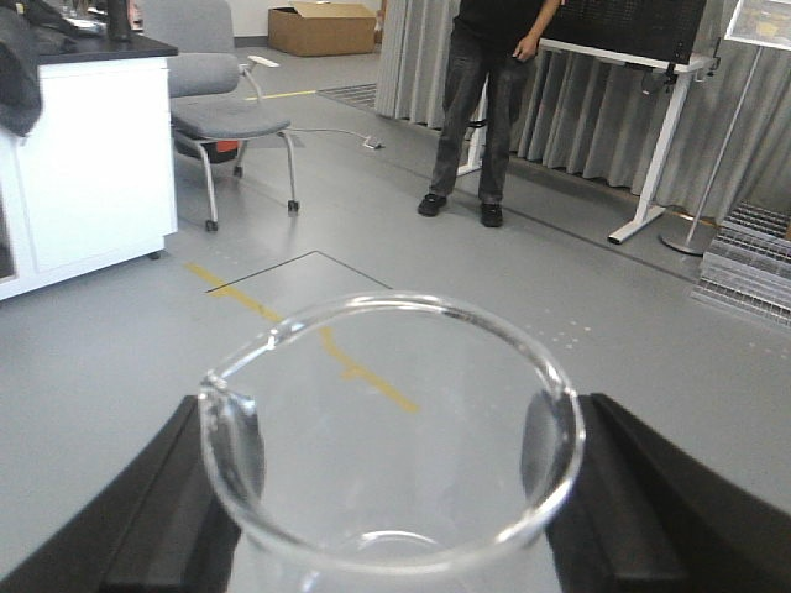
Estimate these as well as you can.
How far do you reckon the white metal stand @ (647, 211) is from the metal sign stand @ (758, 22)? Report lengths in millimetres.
972 millimetres
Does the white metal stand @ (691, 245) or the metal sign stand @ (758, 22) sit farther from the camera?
the white metal stand
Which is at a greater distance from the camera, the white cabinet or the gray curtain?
the gray curtain
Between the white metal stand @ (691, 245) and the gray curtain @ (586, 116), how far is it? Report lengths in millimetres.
1047 millimetres
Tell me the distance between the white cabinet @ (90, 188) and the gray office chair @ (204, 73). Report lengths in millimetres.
897 millimetres
